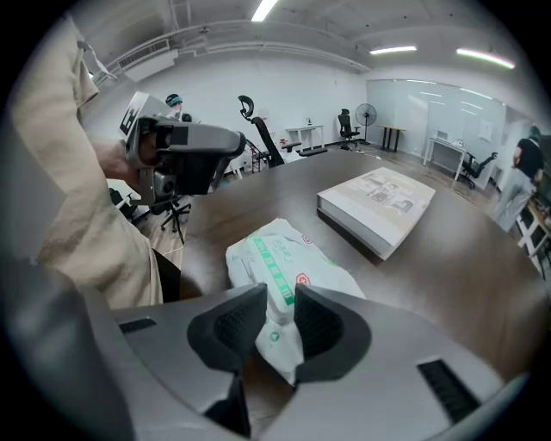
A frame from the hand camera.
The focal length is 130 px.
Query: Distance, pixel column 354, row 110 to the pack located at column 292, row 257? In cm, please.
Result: I get 555.7 cm.
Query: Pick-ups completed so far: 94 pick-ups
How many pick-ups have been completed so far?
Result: So far, 94 pick-ups have been completed.
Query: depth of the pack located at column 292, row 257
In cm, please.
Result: 14.7 cm.
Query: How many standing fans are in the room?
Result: There is one standing fan.
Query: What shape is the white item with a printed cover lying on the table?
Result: A flat rectangular block
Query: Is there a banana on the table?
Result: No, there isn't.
